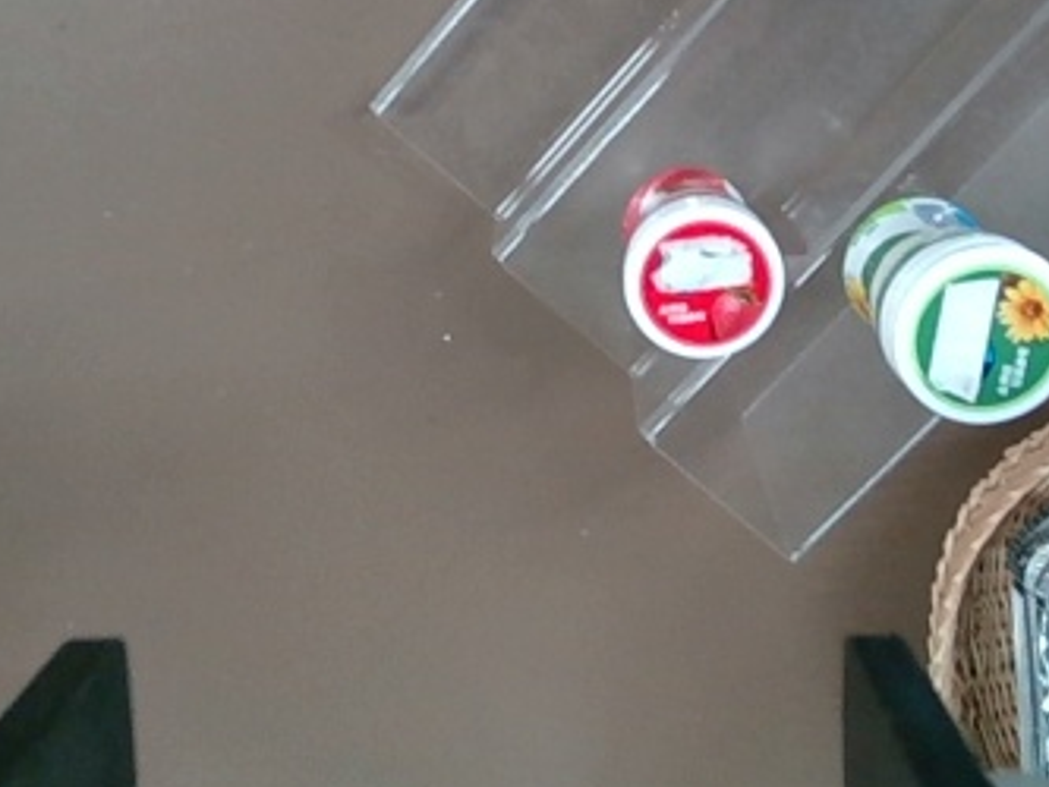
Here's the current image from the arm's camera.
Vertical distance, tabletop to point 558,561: 0.0 centimetres
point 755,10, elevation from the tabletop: 8.3 centimetres
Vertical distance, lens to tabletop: 57.2 centimetres
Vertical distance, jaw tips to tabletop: 43.3 centimetres
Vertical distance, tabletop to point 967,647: 4.2 centimetres
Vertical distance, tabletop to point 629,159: 8.1 centimetres
